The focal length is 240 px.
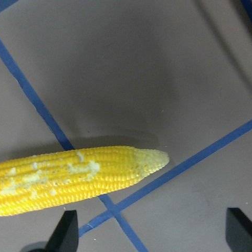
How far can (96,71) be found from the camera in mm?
253

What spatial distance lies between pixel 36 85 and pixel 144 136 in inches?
4.93

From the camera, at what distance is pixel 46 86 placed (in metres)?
0.253

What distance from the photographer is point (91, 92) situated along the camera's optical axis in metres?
0.256

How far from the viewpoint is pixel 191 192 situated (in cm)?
27.6

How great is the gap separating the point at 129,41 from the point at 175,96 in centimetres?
7.4

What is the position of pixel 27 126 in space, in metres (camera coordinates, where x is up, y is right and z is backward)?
(-0.001, -0.104, -0.259)

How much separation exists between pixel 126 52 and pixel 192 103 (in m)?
0.088

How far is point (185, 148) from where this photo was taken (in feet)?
0.881

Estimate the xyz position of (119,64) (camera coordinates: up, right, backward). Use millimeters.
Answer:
(64, -6, -252)

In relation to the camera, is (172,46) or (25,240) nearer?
(172,46)

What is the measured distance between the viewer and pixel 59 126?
0.260 metres

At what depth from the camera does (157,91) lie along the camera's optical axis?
25.8 centimetres

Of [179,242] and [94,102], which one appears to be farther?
[179,242]

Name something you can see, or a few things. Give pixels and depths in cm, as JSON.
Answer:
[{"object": "corn", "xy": [67, 176], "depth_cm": 22.3}]

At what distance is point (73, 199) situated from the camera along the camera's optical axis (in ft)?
0.759

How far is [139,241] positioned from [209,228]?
83mm

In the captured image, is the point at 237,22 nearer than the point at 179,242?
Yes
